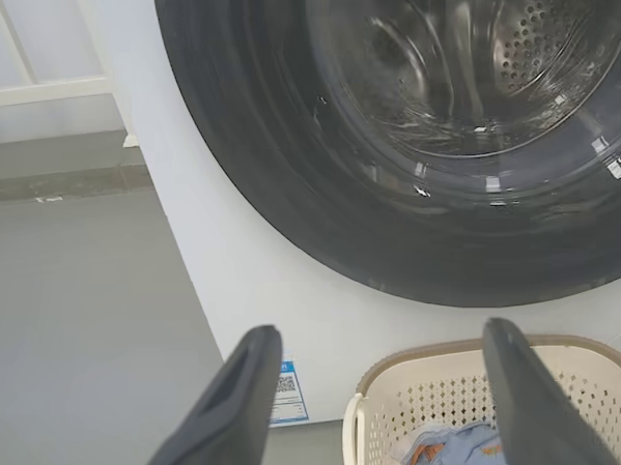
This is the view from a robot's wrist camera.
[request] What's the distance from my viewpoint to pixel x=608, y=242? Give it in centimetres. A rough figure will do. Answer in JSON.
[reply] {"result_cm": 41}
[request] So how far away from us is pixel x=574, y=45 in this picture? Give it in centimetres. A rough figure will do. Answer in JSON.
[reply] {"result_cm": 42}
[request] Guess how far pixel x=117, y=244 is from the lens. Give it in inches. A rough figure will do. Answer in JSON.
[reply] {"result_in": 44}
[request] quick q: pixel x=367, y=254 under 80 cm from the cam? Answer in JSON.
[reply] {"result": true}
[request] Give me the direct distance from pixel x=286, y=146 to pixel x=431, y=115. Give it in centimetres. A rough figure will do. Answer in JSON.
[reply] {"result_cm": 14}
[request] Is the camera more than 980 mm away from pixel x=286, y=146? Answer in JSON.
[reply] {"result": false}
